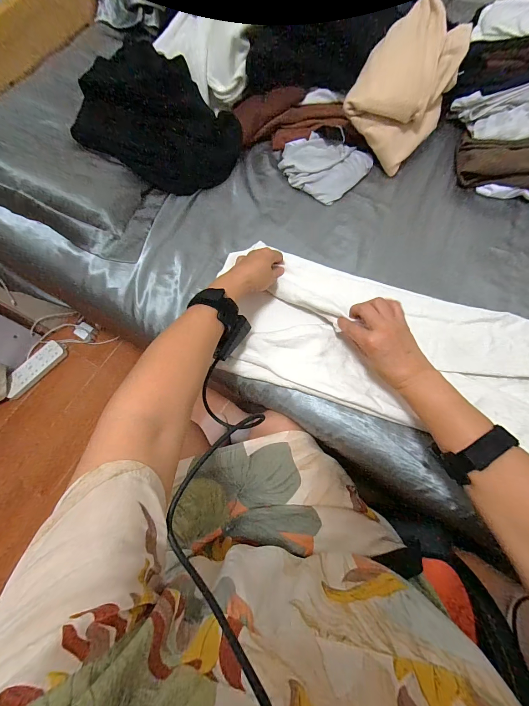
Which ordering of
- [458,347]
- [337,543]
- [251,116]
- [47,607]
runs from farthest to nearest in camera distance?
[251,116] > [458,347] > [337,543] > [47,607]

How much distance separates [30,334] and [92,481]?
1.178 meters

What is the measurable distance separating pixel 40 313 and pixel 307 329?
1.088 m

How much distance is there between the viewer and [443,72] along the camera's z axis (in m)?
0.514

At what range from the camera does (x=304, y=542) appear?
1.261 feet

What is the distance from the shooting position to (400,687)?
0.648 ft

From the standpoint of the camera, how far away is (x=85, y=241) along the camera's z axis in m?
0.558

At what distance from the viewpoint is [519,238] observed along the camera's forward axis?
537mm

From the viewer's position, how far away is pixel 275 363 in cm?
45.2

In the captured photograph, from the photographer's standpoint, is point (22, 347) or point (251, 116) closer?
point (251, 116)

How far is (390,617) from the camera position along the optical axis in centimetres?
25.4

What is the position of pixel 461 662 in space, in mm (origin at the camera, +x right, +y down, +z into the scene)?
(137, 215, 206)

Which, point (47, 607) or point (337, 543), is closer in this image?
point (47, 607)

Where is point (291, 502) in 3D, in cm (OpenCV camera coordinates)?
(3.6, 20.4, 40.4)

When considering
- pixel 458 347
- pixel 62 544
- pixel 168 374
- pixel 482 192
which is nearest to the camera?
pixel 62 544

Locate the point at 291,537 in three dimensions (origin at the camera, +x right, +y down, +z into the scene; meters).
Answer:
(0.035, 0.242, 0.387)

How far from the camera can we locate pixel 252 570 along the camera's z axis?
29.5 centimetres

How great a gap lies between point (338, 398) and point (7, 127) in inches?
31.51

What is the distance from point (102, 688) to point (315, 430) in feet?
1.162

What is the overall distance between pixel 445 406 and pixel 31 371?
127.6 cm

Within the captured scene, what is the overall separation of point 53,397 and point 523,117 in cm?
155.1

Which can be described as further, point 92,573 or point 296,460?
point 296,460

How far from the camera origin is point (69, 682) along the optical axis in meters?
0.138
